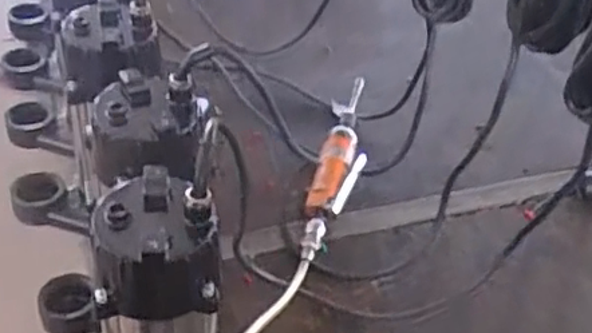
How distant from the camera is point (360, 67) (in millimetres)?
1124

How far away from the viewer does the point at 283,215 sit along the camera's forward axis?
0.846 metres

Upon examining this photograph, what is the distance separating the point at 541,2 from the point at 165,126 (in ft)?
1.025

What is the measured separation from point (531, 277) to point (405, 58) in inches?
16.71

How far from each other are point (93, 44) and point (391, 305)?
1.231 feet

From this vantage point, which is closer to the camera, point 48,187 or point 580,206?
point 48,187

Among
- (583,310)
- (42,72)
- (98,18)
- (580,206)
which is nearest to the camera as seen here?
(98,18)

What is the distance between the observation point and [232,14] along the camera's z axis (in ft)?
4.093

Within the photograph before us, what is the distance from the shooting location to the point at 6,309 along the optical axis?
6.024 feet

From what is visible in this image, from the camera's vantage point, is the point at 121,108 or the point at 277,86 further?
the point at 277,86

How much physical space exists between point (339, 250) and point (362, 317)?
0.104 metres

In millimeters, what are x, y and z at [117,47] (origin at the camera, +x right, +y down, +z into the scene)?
(-160, -107, 686)

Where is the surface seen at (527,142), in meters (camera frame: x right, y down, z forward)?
(0.292, -0.031, 0.940)

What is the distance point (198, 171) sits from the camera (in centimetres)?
52.7

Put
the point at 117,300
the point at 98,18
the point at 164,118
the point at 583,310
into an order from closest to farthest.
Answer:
the point at 117,300 → the point at 164,118 → the point at 98,18 → the point at 583,310

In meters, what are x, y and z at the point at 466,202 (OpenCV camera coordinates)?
(0.206, 0.044, 0.898)

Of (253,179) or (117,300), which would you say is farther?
(253,179)

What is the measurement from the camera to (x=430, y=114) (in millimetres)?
1015

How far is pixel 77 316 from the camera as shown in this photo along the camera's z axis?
68.5cm

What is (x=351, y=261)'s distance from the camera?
813mm

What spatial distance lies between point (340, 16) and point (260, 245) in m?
0.527

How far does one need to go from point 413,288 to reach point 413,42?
48.2 centimetres

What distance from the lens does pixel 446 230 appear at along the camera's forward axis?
2.889 feet
